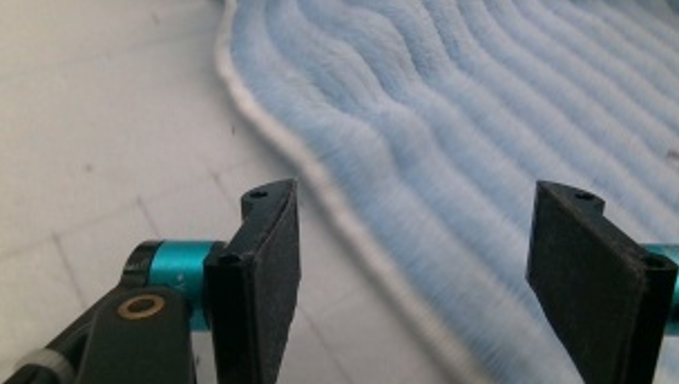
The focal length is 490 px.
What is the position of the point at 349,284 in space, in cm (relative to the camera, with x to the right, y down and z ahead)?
(0.3, 2.3, 12.1)

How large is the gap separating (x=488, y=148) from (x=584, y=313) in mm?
86

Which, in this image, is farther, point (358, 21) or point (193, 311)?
point (358, 21)

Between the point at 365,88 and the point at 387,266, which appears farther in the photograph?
the point at 365,88

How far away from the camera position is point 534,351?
0.387ft

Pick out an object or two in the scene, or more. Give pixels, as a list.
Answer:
- towel (521, 72)

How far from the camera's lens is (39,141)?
0.131 meters

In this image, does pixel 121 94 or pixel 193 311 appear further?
pixel 121 94

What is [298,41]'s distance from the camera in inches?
6.49

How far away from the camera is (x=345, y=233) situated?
0.425 ft

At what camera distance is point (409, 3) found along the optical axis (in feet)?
0.572

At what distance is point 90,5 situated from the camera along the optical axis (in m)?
0.167

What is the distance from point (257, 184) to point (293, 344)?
46 mm

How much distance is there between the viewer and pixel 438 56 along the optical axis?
0.568 feet

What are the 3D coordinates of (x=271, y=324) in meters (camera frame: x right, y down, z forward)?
(-0.011, 0.021, 0.077)

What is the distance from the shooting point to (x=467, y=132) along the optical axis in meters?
0.158

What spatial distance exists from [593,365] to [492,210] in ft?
0.235

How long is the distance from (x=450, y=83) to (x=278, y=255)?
0.113 m
